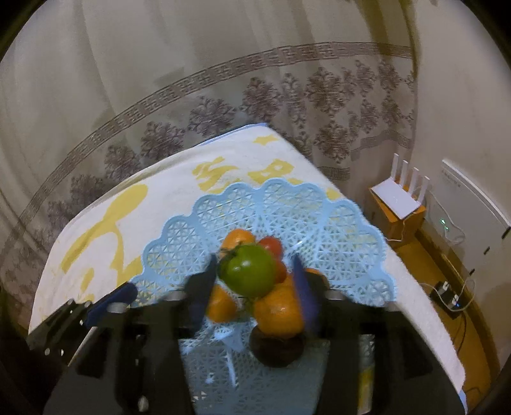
The gripper's maximum opening is 2 centimeters. Is the green tomato at (247, 270) narrow enough to go between the fingers? True or false?

False

As seen in the frame, should the orange tomato at (222, 309) be carried up or down to reach the light blue lattice basket at (334, 241)?

Up

For the white router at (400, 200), the stationary target, which direction must the orange tomato at (222, 309) be moved horizontally in the image?

Right

Compared with the orange tomato at (222, 309), is the white router down or up in the picture?

Up

Seen from the camera, does the green tomato at (247, 270) have to move closer or farther to get over to the white router?

Farther

which way would the light blue lattice basket at (334, 241) have to go, left or right, to be in the middle of the frame horizontally?

Left

Is the light blue lattice basket at (334, 241) closer to the camera or farther from it than the white router?

Closer

In the photo, is the green tomato at (247, 270) right or left of the white router?

Left

